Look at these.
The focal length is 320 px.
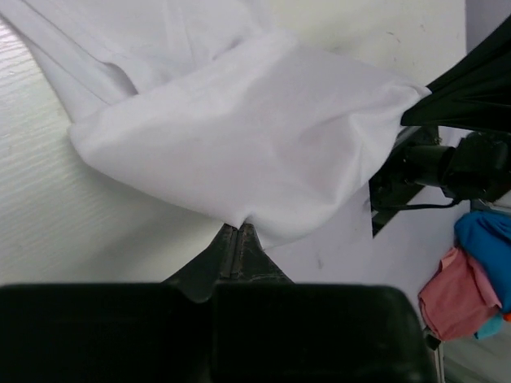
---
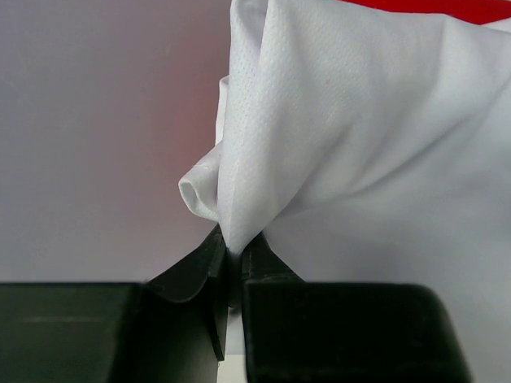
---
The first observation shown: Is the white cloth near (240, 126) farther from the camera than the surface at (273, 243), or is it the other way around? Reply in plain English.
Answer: Checking the white cloth near (240, 126) against the surface at (273, 243), the farther from the camera turns out to be the white cloth near (240, 126).
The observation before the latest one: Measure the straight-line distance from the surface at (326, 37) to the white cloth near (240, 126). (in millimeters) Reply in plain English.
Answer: Measured in 3D, the distance from the surface at (326, 37) to the white cloth near (240, 126) is 179 millimeters.
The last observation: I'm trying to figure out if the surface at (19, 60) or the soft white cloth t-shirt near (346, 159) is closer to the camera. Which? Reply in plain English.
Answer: Of the surface at (19, 60) and the soft white cloth t-shirt near (346, 159), nearest the camera position is the soft white cloth t-shirt near (346, 159).
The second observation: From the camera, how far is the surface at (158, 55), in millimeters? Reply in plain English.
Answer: The estimated depth of the surface at (158, 55) from the camera is 247 millimeters.
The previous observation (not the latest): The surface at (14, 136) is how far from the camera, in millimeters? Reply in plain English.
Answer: From the look of it, the surface at (14, 136) is 208 millimeters from the camera.
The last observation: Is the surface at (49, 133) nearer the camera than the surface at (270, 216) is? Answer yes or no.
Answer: no
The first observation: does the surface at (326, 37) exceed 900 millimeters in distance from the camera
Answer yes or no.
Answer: no
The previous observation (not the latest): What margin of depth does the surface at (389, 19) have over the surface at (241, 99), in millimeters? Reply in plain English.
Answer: The surface at (389, 19) sits deeper in the scene than the surface at (241, 99), by 140 millimeters.
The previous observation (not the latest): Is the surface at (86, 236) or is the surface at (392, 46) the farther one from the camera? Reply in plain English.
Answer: Given the surface at (86, 236) and the surface at (392, 46), the farther one from the lens is the surface at (392, 46).
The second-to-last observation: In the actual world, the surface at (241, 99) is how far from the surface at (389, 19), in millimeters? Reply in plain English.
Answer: From the surface at (241, 99) to the surface at (389, 19) it is 280 millimeters.
